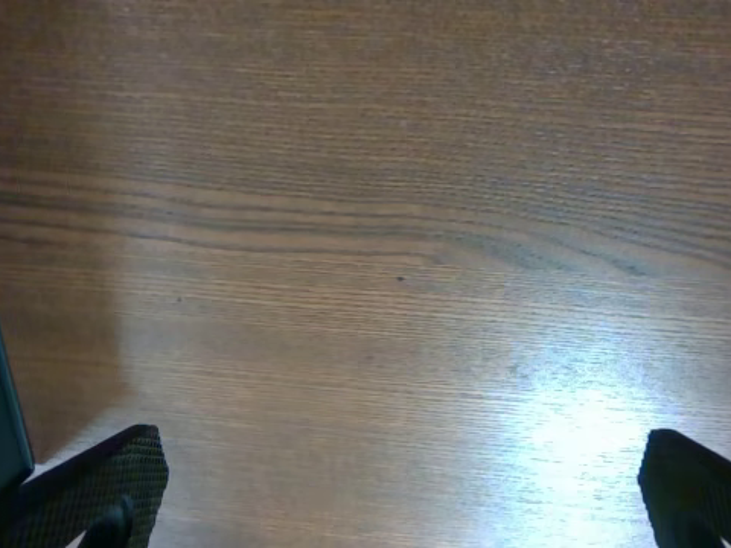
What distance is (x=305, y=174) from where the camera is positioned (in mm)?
228

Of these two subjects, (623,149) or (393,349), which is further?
(393,349)

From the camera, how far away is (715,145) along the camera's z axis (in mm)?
201

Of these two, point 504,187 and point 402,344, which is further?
point 402,344

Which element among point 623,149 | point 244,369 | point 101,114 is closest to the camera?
point 623,149

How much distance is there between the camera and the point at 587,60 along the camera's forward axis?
0.646 feet

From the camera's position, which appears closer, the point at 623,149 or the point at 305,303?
the point at 623,149

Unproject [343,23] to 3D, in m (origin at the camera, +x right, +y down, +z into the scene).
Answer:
(-0.009, -0.104, 0.205)

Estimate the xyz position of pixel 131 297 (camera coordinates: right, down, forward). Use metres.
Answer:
(-0.119, 0.012, 0.261)

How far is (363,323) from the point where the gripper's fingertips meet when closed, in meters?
0.156

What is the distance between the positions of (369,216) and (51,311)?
0.582ft

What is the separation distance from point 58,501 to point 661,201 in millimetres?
234

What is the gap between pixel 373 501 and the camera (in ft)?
0.951

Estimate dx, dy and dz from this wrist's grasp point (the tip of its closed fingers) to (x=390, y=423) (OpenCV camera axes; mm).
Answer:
(7, 47, 174)

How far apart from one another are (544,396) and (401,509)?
0.361 ft

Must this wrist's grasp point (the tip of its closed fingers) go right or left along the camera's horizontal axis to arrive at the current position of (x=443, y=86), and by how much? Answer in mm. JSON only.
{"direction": "right", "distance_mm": 27}

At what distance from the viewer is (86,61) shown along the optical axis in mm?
224

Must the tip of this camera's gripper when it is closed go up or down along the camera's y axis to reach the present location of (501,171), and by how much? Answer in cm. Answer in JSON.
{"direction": "up", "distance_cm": 8.0}

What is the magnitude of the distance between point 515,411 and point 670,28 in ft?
0.626

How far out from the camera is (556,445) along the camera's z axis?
26.1 centimetres

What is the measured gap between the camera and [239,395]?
10.80 inches

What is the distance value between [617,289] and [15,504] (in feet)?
0.761

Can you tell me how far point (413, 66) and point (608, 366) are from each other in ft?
0.568

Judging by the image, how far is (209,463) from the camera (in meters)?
0.294

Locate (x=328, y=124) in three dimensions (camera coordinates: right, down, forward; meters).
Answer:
(-0.016, -0.066, 0.219)

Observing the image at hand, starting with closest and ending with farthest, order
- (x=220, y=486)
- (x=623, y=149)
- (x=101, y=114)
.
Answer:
(x=623, y=149)
(x=101, y=114)
(x=220, y=486)

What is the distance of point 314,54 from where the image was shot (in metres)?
0.211
